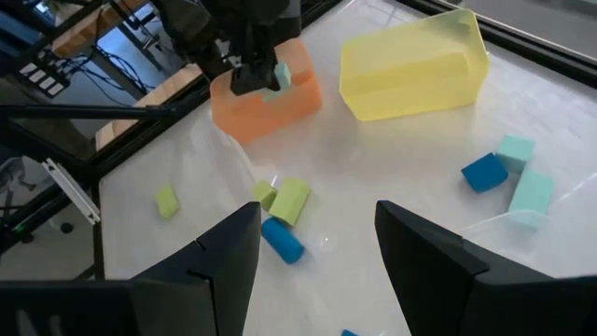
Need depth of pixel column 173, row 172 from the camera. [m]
0.58m
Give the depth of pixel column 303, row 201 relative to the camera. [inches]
17in
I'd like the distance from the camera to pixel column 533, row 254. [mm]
303mm
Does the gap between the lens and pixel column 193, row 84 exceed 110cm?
nope
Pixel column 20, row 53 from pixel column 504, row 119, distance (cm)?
193cm
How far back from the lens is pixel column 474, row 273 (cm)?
6cm
